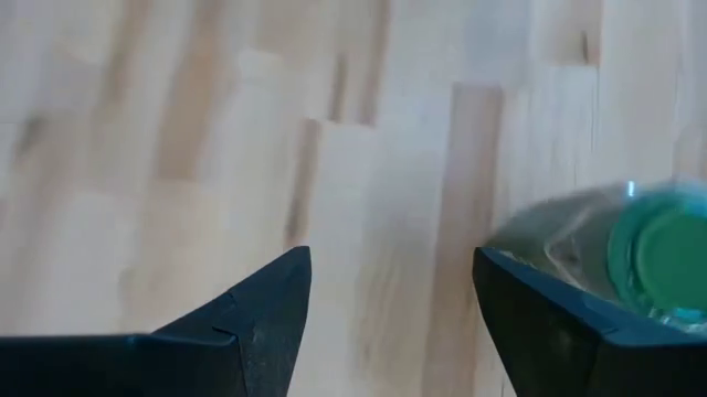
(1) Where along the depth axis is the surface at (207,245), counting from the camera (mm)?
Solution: Close to 211 millimetres.
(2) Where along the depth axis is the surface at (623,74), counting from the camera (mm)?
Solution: Close to 215 millimetres.
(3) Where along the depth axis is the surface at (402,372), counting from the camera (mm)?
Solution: Close to 198 millimetres.
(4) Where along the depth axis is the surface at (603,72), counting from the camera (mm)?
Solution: Close to 216 millimetres.
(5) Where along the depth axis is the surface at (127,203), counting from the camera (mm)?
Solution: Close to 216 millimetres.
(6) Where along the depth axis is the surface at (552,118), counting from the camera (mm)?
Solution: Close to 213 millimetres.
